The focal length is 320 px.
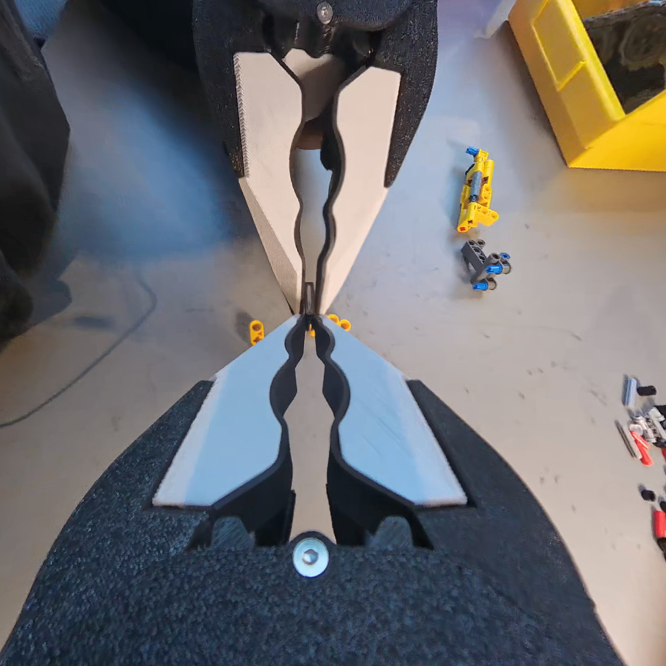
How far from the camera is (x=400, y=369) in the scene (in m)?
0.21

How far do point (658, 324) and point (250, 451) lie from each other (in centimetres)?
36.6

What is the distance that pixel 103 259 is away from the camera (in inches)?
6.90

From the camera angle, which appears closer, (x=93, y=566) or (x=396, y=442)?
(x=93, y=566)

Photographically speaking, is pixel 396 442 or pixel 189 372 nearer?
pixel 396 442

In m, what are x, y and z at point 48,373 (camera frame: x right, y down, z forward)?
(-0.142, 0.021, 0.151)

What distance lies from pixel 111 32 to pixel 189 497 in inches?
12.29

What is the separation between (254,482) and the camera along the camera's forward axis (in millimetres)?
64

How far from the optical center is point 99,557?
5.0 centimetres

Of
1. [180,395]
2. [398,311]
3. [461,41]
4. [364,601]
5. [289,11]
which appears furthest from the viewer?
[461,41]

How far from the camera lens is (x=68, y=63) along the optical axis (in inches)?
8.10

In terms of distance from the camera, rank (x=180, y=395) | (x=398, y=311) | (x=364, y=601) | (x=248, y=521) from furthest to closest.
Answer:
(x=398, y=311) > (x=180, y=395) > (x=248, y=521) > (x=364, y=601)

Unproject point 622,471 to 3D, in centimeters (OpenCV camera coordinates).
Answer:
(20.2, 9.8, 23.1)

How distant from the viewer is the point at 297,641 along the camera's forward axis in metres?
0.04

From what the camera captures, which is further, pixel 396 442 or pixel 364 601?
pixel 396 442

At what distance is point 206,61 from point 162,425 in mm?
129

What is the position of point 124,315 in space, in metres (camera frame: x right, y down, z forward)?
(-0.114, -0.009, 0.169)

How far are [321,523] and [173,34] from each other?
32.2 cm

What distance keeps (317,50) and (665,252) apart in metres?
0.37

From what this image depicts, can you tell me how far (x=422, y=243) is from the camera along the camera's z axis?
24.4cm

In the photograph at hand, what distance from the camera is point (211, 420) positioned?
7.9 centimetres

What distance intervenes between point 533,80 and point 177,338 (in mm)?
410

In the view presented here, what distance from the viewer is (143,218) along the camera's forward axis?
0.620 feet
